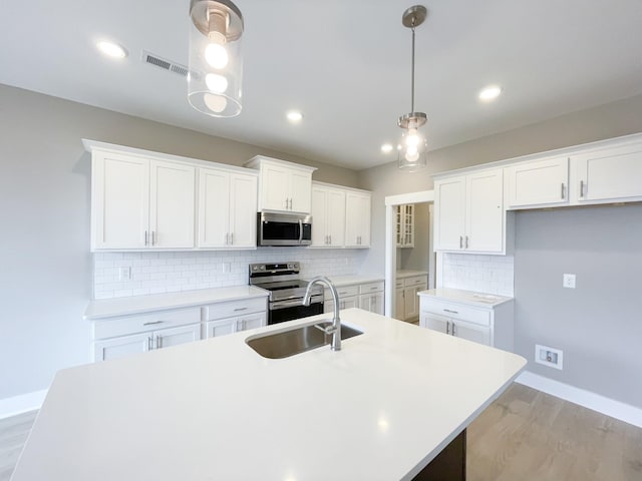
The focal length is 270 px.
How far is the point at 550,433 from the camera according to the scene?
217 centimetres

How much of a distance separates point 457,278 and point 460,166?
1.40 metres

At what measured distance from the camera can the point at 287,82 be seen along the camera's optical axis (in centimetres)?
218

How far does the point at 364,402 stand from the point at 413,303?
427 centimetres

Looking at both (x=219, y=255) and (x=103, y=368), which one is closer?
(x=103, y=368)

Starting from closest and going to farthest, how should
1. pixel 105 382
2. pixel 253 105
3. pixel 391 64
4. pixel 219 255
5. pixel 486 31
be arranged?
pixel 105 382 < pixel 486 31 < pixel 391 64 < pixel 253 105 < pixel 219 255

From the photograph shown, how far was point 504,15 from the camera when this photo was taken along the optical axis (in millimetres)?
1508

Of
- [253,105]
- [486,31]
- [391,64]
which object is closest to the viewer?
[486,31]

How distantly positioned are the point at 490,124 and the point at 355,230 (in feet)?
7.26

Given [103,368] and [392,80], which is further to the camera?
[392,80]

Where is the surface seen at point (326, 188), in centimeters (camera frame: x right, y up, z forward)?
(8, 76, 401)

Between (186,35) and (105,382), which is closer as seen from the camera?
(105,382)

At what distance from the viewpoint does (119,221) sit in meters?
2.46

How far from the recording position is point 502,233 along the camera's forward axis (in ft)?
9.13

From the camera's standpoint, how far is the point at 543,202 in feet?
8.22

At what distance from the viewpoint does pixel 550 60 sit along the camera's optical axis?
1.86 metres

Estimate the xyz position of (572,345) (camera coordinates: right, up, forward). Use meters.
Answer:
(2.42, -1.01, 2.62)

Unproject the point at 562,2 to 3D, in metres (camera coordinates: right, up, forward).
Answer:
(1.26, 1.24, 1.42)

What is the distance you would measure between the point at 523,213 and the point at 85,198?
4.40 m

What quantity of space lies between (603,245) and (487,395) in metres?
2.39

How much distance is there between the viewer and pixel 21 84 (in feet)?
7.39

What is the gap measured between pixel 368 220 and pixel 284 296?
211cm

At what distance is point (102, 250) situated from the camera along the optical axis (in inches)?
94.1
